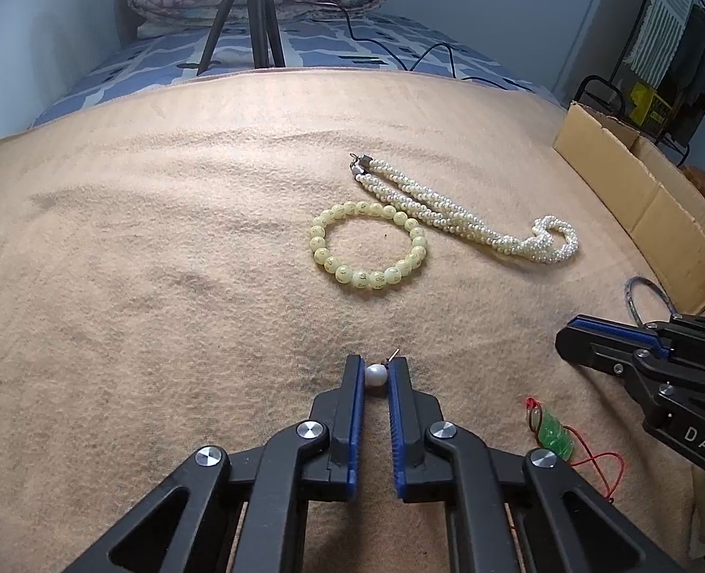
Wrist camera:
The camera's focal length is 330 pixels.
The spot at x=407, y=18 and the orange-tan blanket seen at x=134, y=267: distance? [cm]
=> approx. 142.8 cm
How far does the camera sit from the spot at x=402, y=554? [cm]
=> approx. 8.2 cm
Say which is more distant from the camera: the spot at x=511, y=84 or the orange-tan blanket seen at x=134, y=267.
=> the spot at x=511, y=84
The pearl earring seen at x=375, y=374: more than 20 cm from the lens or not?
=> no
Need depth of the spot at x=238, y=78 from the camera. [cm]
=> approx. 28.2 cm
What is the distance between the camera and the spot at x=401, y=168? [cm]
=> approx. 21.0 cm
